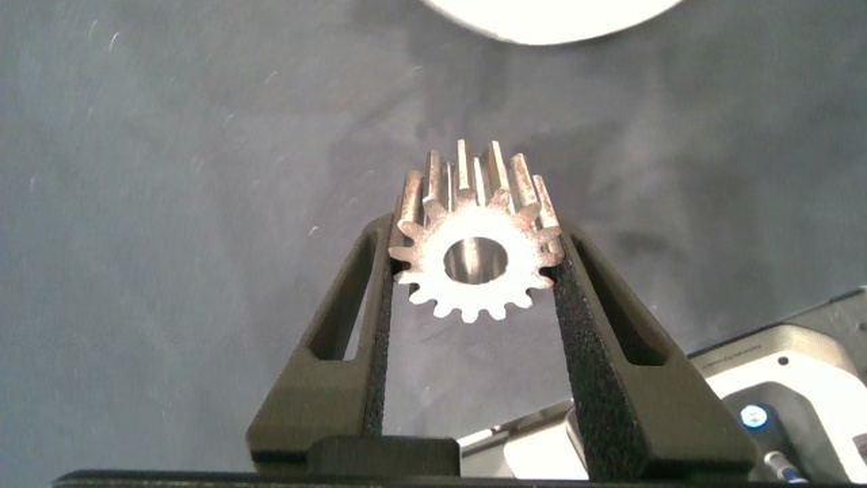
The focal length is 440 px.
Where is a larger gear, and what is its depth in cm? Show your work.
Pixel: (477, 239)
Edge pixels: (400, 231), (558, 231)
Size in the image = 558 - 400 = 158 px
True size ≈ 3.6 cm
Depth = focal length × true size / size in the image = 440 × 3.6 / 158 = 10.0 cm
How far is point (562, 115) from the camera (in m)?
0.17
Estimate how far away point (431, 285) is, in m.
0.11
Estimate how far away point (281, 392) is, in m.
0.07
